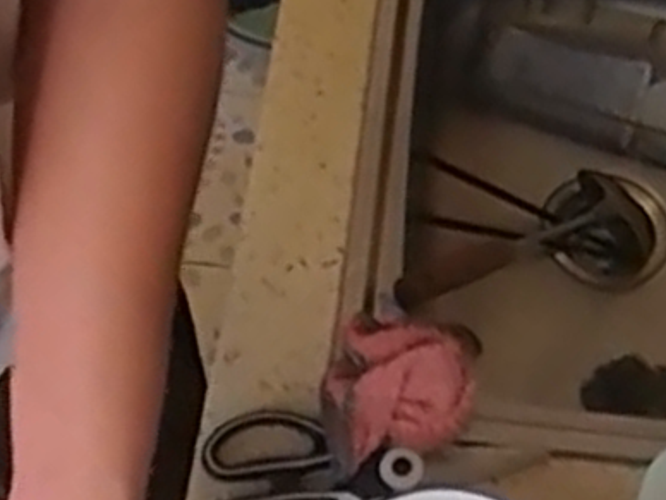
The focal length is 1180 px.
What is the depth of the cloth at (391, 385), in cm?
68.2
